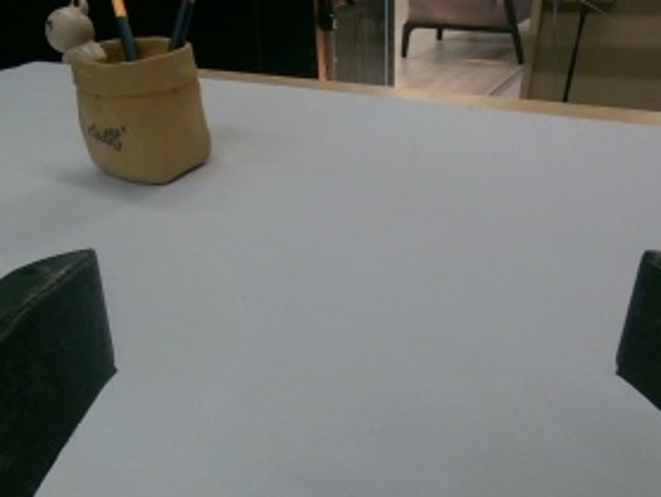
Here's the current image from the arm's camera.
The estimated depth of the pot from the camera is 30.8 cm.
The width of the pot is 7.7 cm.
